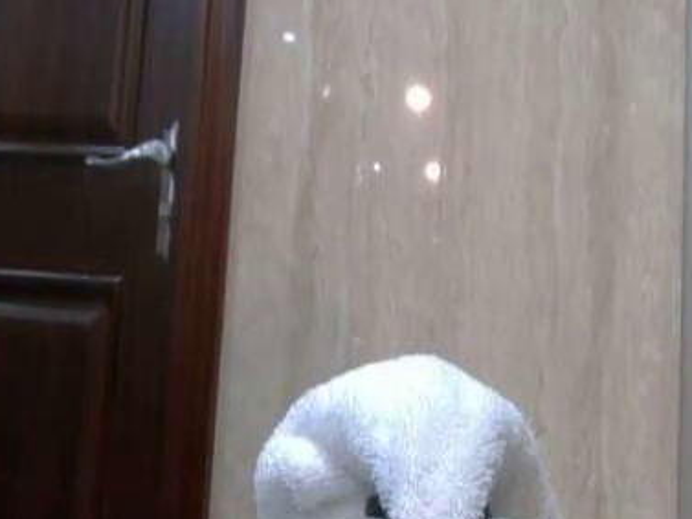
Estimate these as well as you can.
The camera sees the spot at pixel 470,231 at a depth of 65.2cm.
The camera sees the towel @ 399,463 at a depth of 18.2cm.
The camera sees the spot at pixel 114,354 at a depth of 81.3cm.
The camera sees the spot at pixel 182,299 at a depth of 68.4cm.
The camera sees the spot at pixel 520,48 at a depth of 67.1cm.
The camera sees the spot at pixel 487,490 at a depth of 17.9cm.
